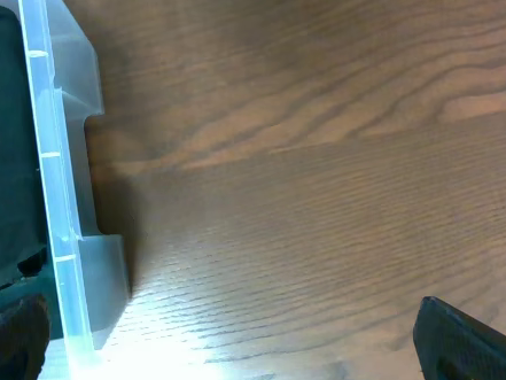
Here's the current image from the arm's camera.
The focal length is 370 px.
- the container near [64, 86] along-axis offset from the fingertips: 0.14 m
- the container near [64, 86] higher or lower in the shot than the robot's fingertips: higher
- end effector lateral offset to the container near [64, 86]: left: 0.09 m
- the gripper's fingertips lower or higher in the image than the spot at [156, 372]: higher
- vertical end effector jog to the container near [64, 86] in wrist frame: up: 0.04 m
